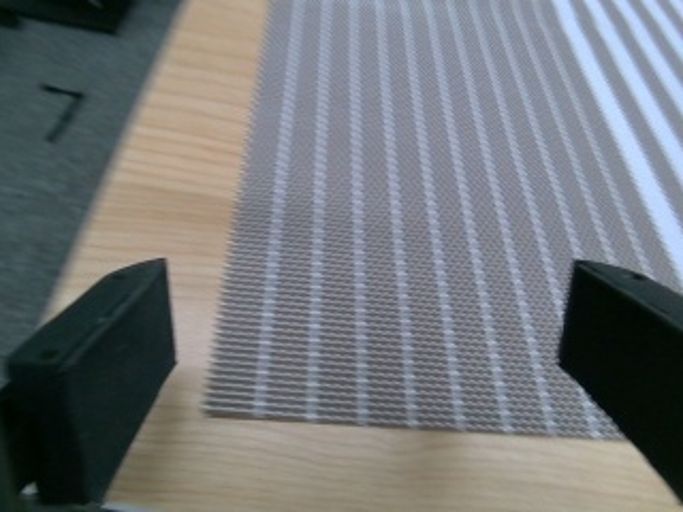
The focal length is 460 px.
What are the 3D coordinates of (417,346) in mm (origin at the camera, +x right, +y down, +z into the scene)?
(21, 25, 129)

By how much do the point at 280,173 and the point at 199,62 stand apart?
61 mm

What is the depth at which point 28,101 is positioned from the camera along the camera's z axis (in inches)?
39.71

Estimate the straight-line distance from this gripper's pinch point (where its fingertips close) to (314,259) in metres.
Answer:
0.03

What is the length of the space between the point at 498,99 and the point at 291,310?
0.445 feet

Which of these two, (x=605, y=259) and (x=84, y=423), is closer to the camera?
(x=84, y=423)

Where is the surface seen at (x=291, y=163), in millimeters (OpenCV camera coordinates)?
(-17, -31, 157)

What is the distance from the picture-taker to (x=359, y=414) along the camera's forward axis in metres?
0.12

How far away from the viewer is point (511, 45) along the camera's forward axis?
225mm

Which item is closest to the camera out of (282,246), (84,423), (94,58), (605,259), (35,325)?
(84,423)

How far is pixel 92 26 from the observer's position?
3.875 ft

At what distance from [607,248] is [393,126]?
0.09 metres

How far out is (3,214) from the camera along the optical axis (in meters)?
0.85

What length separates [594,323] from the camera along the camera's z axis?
0.09m

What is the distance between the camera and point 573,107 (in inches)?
8.18

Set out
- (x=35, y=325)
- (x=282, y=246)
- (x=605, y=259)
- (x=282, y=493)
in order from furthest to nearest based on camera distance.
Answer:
(x=35, y=325) → (x=605, y=259) → (x=282, y=246) → (x=282, y=493)

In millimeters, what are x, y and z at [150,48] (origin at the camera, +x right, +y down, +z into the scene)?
(-500, -544, 1189)

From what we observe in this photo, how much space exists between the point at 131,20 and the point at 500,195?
1.38 meters

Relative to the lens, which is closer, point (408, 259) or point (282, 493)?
point (282, 493)

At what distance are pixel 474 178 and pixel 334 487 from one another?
115 millimetres

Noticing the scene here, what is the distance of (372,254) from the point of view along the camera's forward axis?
0.469ft

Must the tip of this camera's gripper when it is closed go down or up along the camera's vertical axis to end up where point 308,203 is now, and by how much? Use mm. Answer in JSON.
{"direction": "up", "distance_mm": 24}

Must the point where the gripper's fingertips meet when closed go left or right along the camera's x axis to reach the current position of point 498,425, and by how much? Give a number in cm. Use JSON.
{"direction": "right", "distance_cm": 3.5}

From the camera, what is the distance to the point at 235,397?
0.11 m

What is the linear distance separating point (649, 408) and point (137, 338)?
83mm

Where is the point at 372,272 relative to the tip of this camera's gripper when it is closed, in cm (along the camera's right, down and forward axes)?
(0.3, -0.3, 2.6)

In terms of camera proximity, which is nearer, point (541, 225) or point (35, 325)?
point (541, 225)
